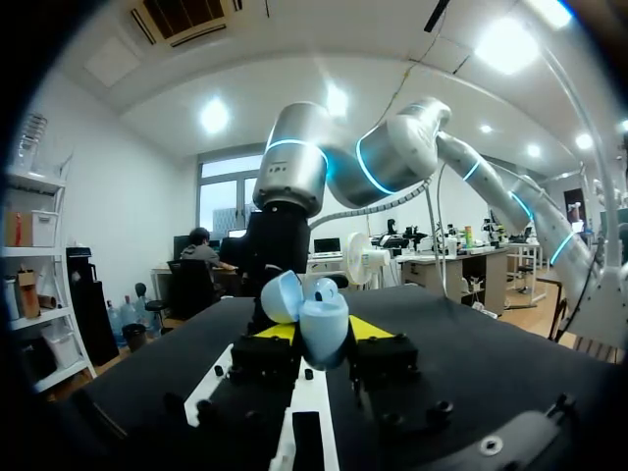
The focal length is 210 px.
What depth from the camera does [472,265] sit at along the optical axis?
151.1 cm

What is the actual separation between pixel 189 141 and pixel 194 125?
1.388ft

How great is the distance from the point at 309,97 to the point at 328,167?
2147 millimetres

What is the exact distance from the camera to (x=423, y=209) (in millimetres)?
2764

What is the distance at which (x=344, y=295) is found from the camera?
628 mm

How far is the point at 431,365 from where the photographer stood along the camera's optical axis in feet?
0.67

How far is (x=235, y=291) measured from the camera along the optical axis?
204.3 centimetres

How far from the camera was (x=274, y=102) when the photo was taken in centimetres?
188.1

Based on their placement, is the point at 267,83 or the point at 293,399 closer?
the point at 293,399

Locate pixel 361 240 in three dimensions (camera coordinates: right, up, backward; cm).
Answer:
(23.4, -0.6, -124.2)

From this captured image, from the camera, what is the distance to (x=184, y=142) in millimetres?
2212

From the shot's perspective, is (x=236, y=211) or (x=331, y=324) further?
(x=236, y=211)

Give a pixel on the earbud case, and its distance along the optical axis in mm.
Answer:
[312,316], 93 mm

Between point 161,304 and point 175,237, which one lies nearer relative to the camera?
point 161,304

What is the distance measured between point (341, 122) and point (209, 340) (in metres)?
2.77

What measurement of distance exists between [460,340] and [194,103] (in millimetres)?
2620

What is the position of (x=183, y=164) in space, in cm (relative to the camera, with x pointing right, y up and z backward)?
(-226.6, 122.2, -261.7)

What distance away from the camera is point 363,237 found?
1254mm
